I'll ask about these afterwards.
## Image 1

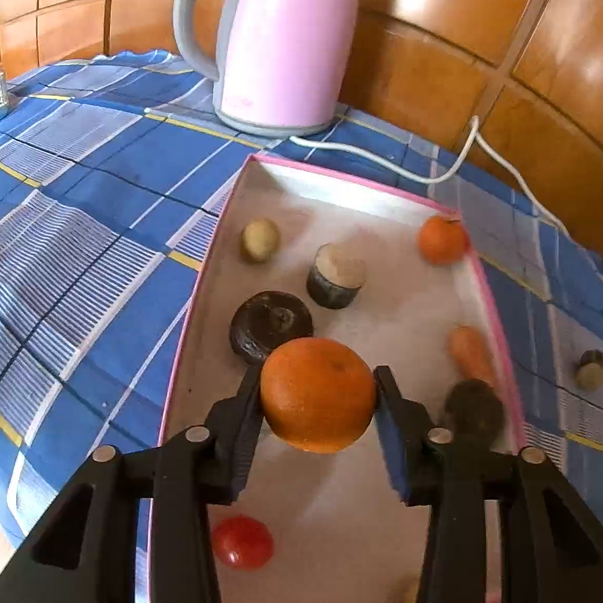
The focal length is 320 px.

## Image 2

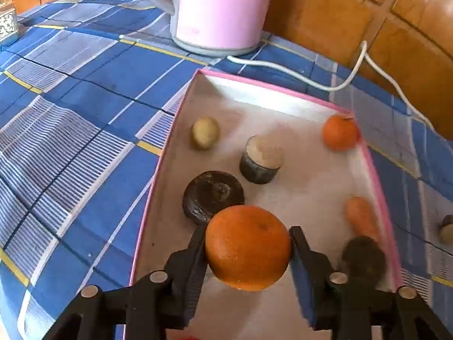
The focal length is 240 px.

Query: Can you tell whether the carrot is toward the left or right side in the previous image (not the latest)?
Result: Right
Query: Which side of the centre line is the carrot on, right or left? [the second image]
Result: Right
